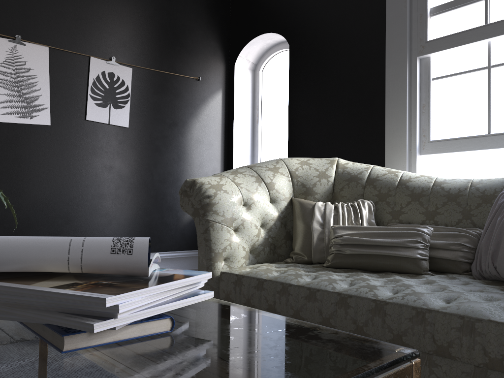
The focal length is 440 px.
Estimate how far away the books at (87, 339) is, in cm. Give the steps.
Opposite edges: (30, 331), (174, 322)
Physical span: about 22.3 cm
Apparent span = sqrt((174 - 30)^2 + (331 - 322)^2) = 144 px
Depth = focal length * physical span / apparent span = 440 * 22.3 / 144 = 68.1 cm
